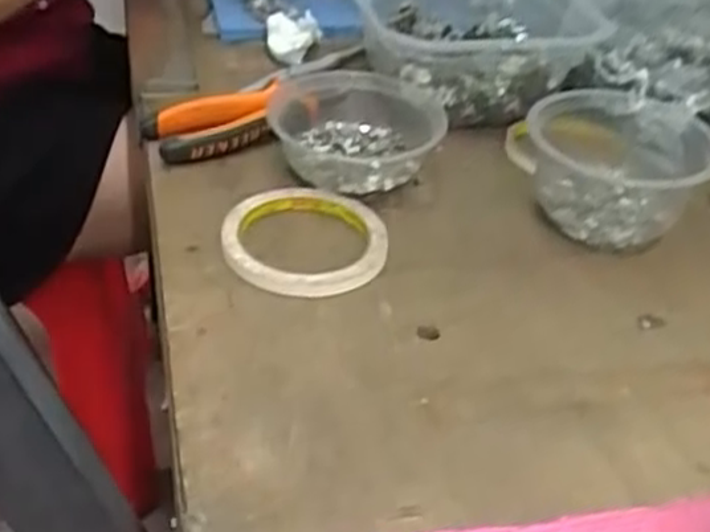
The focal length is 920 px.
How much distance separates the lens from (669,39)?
0.692 meters

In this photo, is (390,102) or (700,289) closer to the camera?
(700,289)

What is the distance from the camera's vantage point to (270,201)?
0.572 metres

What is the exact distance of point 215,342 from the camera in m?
0.481

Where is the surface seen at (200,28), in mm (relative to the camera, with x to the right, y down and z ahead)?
(-133, -205, 791)

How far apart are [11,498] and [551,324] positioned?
0.576 metres

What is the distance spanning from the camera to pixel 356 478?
16.59 inches

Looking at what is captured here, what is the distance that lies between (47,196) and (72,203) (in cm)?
2.3

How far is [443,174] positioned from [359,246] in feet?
0.340

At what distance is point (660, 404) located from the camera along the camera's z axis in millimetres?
470

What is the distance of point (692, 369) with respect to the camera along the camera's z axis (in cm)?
49.4

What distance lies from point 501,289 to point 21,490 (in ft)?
1.731

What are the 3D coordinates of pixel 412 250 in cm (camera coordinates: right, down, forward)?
(3.4, -0.9, 55.3)

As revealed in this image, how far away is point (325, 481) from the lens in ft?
1.371

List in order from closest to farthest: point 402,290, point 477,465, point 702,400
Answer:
point 477,465 < point 702,400 < point 402,290

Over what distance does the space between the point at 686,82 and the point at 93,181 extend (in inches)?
19.86

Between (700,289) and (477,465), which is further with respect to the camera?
(700,289)

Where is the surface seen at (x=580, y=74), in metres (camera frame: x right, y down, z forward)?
(0.164, -0.139, 0.675)

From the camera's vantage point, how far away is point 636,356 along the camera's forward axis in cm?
50.2

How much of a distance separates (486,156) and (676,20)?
21.2 cm

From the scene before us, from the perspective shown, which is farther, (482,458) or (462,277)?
(462,277)

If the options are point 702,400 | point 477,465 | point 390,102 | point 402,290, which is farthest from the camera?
point 390,102

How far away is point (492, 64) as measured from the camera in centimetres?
66.1
